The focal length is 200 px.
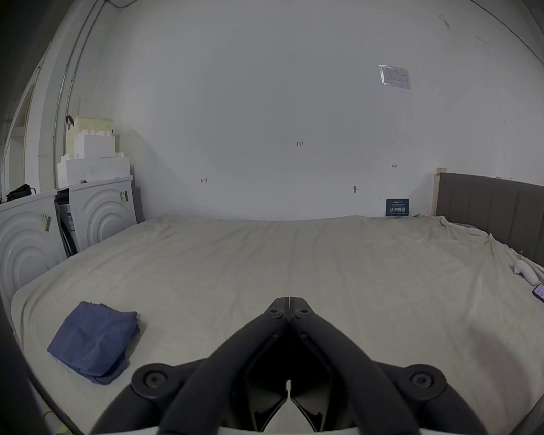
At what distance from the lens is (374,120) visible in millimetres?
997

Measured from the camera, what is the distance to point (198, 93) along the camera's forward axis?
111.0 cm

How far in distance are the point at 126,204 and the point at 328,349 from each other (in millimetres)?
1555

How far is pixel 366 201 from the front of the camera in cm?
112.5

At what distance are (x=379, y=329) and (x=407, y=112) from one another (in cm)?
129.5

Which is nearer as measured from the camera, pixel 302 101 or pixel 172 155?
pixel 302 101

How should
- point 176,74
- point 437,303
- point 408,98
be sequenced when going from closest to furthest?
point 437,303 < point 408,98 < point 176,74

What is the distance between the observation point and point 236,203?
4.121ft

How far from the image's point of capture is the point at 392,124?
979 millimetres

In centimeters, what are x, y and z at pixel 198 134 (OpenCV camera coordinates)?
(-50.4, -55.5, 118.3)

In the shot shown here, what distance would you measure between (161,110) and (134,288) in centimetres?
130.9

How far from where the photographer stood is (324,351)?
0.062 metres

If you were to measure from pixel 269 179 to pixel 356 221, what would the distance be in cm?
57.2

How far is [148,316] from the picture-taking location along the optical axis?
0.357 meters

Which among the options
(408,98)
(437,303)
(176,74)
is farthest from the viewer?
(176,74)

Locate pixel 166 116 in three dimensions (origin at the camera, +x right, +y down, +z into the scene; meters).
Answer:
(-0.791, -0.733, 1.183)

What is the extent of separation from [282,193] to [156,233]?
77.1 cm

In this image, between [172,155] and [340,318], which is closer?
[340,318]

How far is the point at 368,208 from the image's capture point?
1134 millimetres

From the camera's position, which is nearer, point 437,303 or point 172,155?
point 437,303

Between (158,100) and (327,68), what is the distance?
1238 mm

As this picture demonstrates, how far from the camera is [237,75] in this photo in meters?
1.048

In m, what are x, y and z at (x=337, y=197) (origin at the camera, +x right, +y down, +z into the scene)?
(0.401, -0.125, 1.150)
